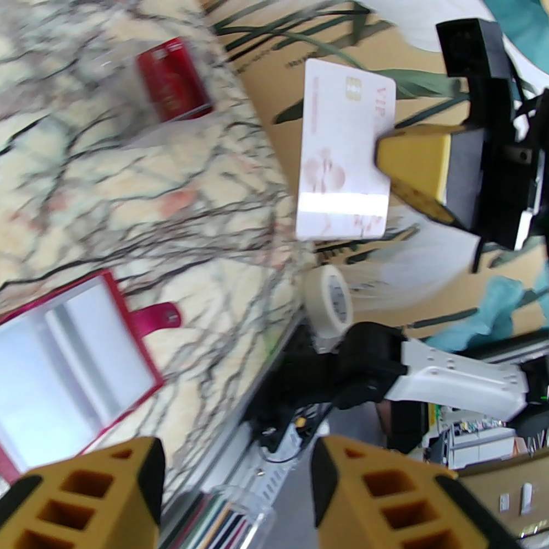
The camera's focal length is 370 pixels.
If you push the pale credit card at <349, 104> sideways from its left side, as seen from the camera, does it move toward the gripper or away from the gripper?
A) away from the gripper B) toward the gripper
A
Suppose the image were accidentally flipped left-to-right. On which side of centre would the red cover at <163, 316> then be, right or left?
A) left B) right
B
